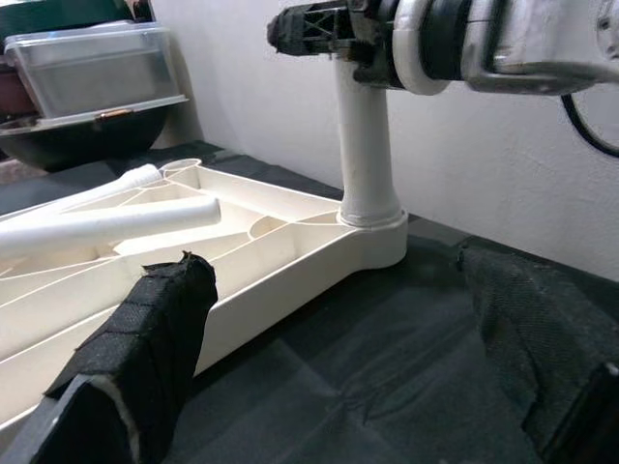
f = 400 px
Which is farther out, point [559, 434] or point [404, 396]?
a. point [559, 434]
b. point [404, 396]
b. point [404, 396]
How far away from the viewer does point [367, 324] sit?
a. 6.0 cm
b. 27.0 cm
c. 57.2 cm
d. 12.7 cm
b. 27.0 cm
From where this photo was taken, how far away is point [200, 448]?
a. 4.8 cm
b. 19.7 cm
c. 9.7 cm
b. 19.7 cm
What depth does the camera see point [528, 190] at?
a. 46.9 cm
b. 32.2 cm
b. 32.2 cm
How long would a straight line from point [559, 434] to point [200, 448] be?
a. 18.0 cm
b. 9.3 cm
a. 18.0 cm
